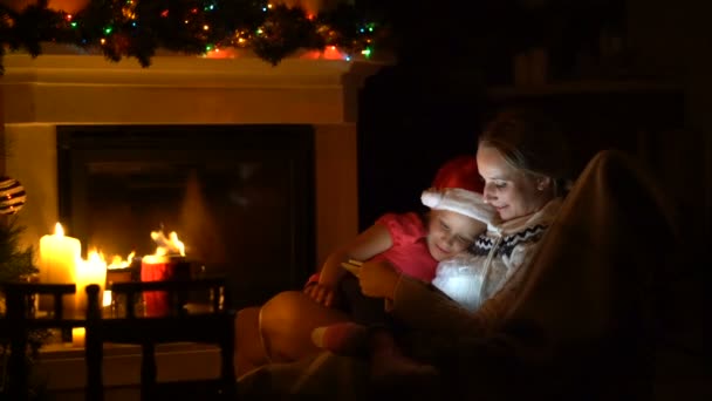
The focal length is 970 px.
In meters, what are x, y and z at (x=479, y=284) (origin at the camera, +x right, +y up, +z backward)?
(0.27, -0.19, -2.14)

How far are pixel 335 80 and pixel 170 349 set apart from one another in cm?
96

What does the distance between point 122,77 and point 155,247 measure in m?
0.54

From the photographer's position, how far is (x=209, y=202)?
3047mm

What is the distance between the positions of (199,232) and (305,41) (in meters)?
0.71

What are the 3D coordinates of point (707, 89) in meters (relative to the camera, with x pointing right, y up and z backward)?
(1.42, 0.45, -3.92)

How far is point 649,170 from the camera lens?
1919 millimetres

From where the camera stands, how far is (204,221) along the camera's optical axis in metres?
3.05

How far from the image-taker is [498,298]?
6.49 feet

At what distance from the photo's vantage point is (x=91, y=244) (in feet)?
9.64

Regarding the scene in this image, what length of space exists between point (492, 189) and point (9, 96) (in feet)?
4.86

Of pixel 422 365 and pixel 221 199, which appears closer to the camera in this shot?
pixel 422 365

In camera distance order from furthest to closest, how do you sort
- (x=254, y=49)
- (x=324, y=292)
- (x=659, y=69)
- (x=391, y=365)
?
(x=659, y=69) → (x=254, y=49) → (x=324, y=292) → (x=391, y=365)

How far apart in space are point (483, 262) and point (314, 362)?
0.46 meters

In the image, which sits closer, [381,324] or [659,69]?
[381,324]

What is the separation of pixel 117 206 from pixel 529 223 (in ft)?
4.67

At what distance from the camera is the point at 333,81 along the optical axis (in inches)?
119

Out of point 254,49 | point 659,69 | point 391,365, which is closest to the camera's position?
point 391,365

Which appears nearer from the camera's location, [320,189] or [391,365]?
[391,365]

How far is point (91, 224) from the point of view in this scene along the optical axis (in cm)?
294

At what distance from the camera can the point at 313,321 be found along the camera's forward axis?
7.25 ft

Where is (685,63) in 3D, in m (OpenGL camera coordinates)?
(1.38, 0.57, -4.04)

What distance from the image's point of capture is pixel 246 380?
2.03 metres
